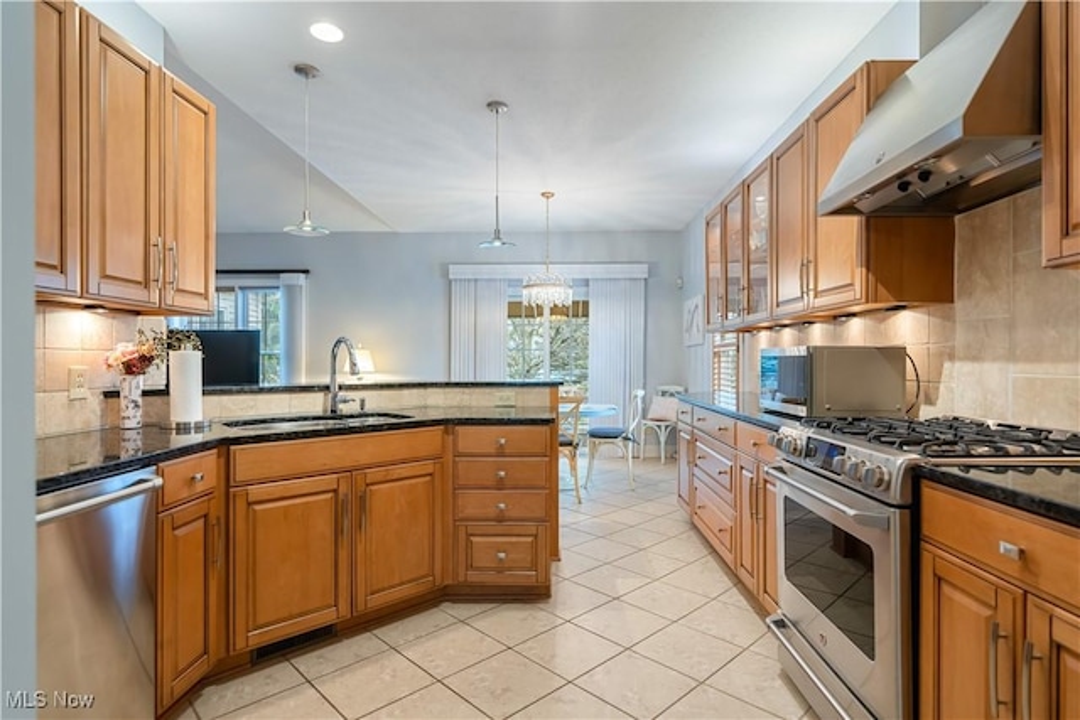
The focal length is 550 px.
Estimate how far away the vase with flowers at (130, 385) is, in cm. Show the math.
Edges: (142, 329), (118, 426)
Real size ≈ 37.4 cm
Apparent size = √((142 − 118)² + (426 − 329)²) = 100 px
Distance from the camera = focal length × real size ÷ apparent size = 550 × 37.4 ÷ 100 = 205.7 cm
